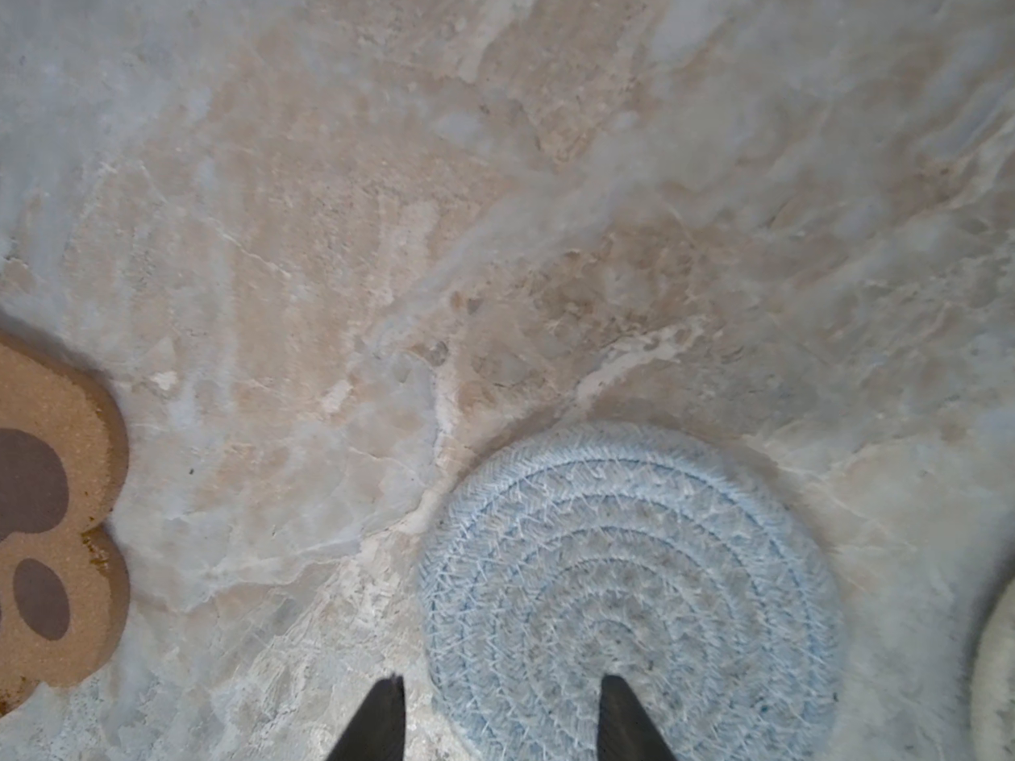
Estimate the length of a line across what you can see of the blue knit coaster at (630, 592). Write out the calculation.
Physical size: about 11.0 cm
Edge pixels: (423, 637), (841, 617)
Apparent size = sqrt((841 - 423)^2 + (637 - 617)^2) = 418 px
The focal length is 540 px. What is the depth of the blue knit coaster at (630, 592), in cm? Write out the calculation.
Distance = focal length * physical size / apparent size = 540 * 11.0 / 418 = 14.2 cm
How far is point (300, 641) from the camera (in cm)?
16.8
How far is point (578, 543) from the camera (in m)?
0.148
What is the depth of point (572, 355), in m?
0.147
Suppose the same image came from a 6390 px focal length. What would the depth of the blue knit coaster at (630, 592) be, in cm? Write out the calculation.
Distance = focal length * physical size / apparent size = 6390 * 11.0 / 418 = 168.2 cm
